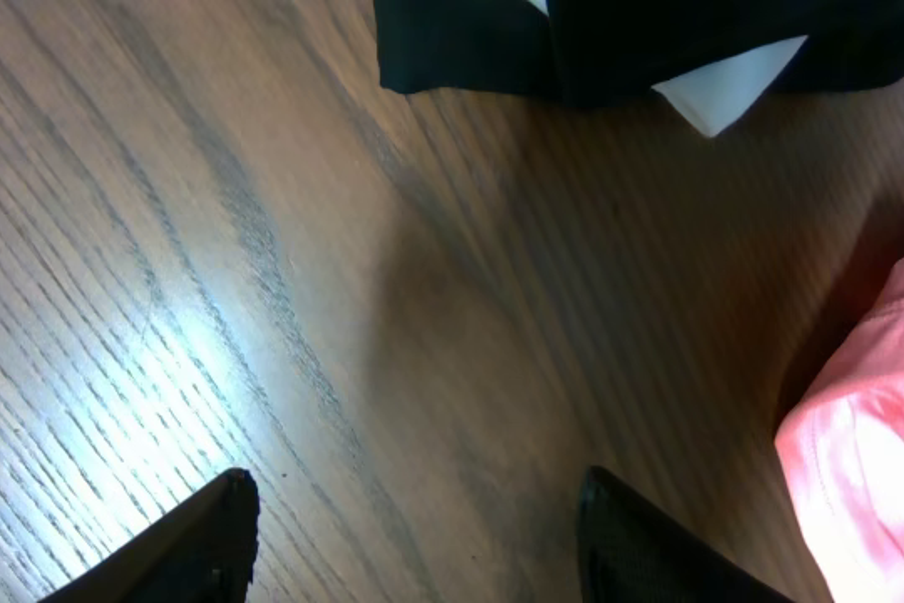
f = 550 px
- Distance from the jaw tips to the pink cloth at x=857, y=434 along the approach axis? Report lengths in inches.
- 2.8 in
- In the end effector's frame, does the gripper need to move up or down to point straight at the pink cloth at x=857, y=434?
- Down
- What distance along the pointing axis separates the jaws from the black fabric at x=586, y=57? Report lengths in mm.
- 55 mm
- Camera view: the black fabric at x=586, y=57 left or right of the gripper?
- Right
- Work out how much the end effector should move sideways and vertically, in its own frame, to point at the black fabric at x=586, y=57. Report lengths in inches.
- 1.5 in right, 2.7 in up
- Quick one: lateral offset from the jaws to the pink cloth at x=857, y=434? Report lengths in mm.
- 152 mm right
